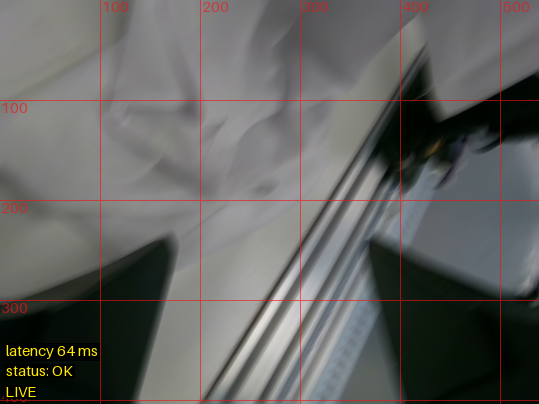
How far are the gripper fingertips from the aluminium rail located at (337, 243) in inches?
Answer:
about 6.6 inches
